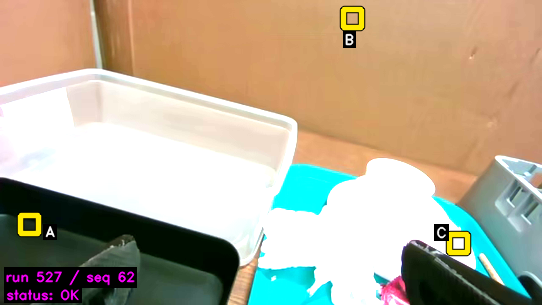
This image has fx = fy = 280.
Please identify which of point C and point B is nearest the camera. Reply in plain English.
Going with point C.
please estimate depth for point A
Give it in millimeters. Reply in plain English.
It's 278 mm away.
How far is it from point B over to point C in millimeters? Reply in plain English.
They're about 409 mm apart.
